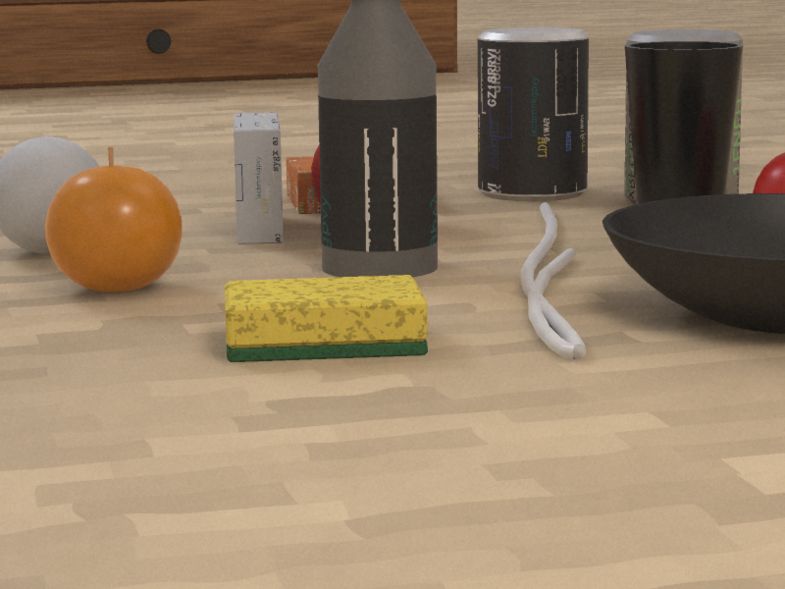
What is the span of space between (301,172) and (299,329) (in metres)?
0.385

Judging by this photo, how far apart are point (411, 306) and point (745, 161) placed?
2.133 feet

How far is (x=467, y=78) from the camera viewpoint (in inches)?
81.46

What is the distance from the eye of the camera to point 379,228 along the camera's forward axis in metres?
0.937

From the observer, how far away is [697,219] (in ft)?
3.009

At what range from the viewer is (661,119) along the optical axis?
1008 mm

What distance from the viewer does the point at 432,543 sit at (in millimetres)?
549

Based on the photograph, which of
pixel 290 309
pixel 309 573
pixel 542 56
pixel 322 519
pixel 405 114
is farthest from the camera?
pixel 542 56

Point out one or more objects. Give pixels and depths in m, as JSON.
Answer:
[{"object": "can", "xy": [533, 113], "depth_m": 1.172}, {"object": "sponge", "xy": [325, 318], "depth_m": 0.773}]

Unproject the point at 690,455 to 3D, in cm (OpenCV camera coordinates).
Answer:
(10.5, 5.7, 63.3)

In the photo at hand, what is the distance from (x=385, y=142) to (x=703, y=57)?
0.195m

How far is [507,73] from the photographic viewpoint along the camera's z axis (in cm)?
117.2

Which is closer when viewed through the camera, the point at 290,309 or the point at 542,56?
the point at 290,309

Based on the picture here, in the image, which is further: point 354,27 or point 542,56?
point 542,56

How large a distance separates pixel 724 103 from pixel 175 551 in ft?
1.835

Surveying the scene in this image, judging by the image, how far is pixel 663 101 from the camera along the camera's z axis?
100.5 cm

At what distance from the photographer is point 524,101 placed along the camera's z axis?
1.172 m

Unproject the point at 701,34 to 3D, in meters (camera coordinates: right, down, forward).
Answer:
(0.195, -0.164, 1.137)
